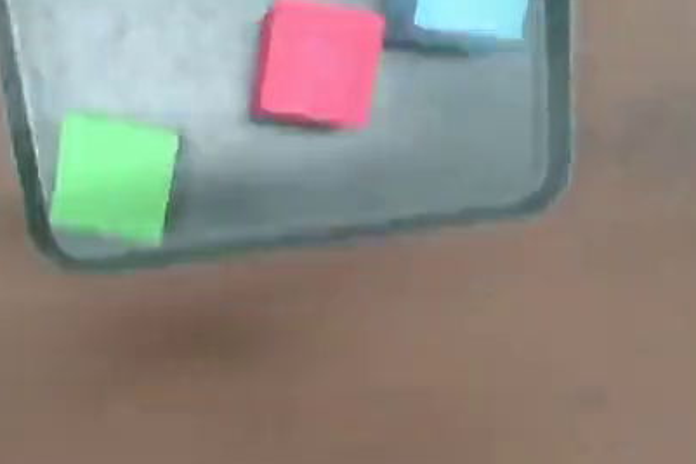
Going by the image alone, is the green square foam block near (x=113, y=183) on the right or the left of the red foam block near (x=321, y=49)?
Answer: Left.
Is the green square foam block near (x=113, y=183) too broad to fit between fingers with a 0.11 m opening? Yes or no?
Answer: No.
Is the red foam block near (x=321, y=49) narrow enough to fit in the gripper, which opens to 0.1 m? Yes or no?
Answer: Yes.
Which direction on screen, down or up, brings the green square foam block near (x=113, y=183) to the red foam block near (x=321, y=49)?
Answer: Up.
